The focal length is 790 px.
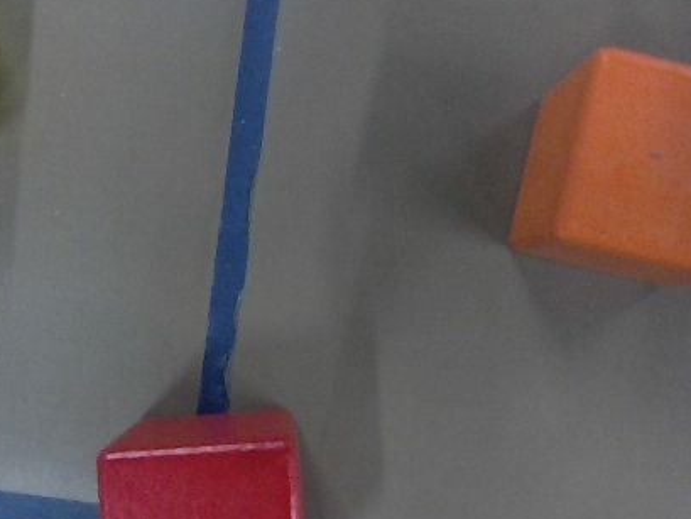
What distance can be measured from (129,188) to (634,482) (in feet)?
0.581

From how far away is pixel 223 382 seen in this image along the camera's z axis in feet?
0.776

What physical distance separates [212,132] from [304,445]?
3.92 inches

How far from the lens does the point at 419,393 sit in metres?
0.239

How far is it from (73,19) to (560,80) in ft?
0.490

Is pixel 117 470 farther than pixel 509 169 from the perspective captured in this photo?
No

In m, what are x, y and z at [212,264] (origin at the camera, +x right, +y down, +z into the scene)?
(-0.041, 0.002, 0.238)

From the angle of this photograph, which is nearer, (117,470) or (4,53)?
(117,470)

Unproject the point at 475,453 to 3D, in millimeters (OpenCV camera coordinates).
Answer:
(39, 59, 240)

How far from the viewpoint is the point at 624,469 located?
0.793ft

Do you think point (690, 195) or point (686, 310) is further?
point (686, 310)

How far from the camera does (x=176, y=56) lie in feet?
0.786

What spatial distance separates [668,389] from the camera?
0.243 m

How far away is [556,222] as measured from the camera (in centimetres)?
19.7

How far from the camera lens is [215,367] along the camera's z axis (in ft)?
0.776

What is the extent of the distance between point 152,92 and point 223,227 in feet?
0.153

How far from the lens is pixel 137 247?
0.237m

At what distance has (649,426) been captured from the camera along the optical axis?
0.796 ft

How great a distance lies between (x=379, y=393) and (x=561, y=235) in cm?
7.6

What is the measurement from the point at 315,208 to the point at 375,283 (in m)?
0.029

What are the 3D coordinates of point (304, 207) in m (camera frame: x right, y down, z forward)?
(-0.012, -0.016, 0.240)
